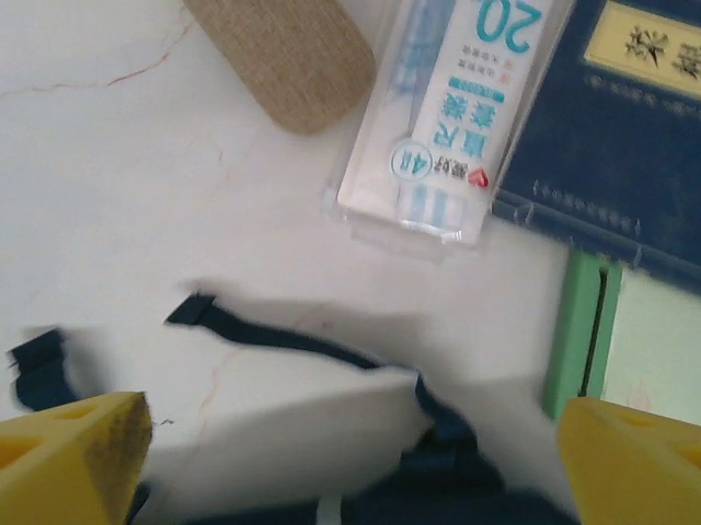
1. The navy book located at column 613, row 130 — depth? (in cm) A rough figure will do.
Looks like 20 centimetres.
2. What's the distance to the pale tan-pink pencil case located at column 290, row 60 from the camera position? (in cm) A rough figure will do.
Its depth is about 22 centimetres.
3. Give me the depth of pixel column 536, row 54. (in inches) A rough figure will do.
Maybe 9 inches.
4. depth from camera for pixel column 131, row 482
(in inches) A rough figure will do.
It's roughly 3 inches from the lens.
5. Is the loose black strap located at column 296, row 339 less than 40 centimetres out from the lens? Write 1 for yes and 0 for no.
1
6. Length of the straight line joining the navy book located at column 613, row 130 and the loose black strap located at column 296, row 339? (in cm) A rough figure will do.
That's roughly 19 centimetres.
